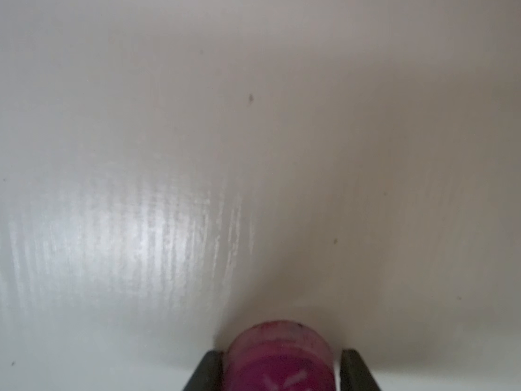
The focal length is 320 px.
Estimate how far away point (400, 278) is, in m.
0.091
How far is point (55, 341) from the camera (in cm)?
9.0
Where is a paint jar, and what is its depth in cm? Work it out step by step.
Position in the image: (280, 375)
Opposite edges: (223, 381), (335, 381)
Size in the image = 335 − 223 = 112 px
True size ≈ 3.1 cm
Depth = focal length × true size ÷ size in the image = 320 × 3.1 ÷ 112 = 8.9 cm
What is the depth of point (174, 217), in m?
0.081
